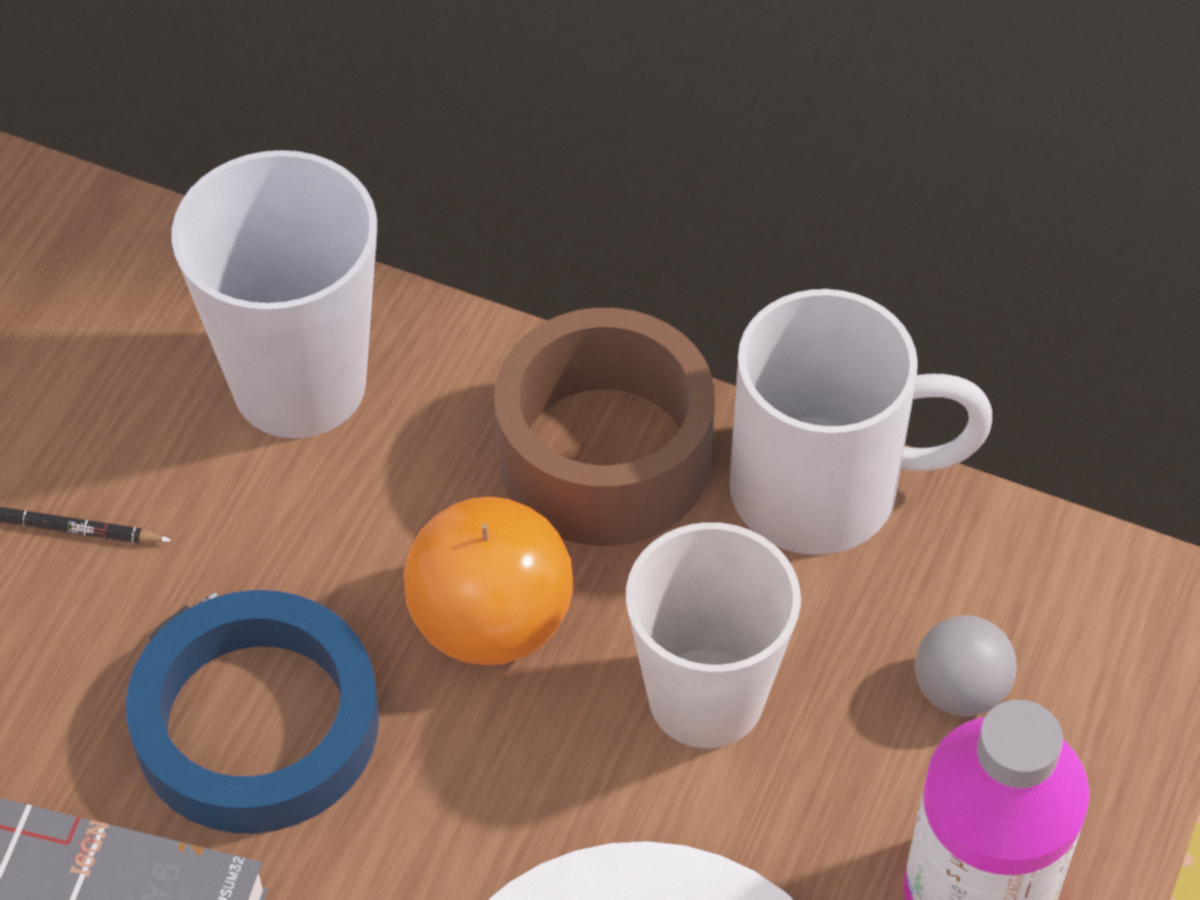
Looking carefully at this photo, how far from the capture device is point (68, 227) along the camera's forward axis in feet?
4.162

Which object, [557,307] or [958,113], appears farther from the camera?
[557,307]

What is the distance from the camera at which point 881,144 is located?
1.423 m

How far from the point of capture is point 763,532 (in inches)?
45.72

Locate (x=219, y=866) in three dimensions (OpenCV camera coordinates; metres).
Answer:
(-0.153, 0.168, 1.046)

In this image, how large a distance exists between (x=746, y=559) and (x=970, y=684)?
0.353 ft

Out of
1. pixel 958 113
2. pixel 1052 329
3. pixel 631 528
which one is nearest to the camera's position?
pixel 631 528

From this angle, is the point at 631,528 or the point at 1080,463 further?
the point at 1080,463

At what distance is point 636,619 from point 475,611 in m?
0.076

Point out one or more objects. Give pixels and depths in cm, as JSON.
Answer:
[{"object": "bottle", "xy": [998, 810], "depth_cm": 96.7}, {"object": "cup", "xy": [278, 256], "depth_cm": 118.9}]

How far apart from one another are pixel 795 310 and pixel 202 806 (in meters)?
0.330

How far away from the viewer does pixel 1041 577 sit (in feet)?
3.786

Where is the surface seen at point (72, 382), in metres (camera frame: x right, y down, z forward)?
(-0.247, -0.032, 1.215)

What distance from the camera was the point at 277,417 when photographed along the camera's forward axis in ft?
3.873

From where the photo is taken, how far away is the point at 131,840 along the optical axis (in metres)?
1.052

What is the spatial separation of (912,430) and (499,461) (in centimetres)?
50.3

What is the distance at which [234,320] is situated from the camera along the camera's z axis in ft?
3.641

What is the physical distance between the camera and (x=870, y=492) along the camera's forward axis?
113.1cm
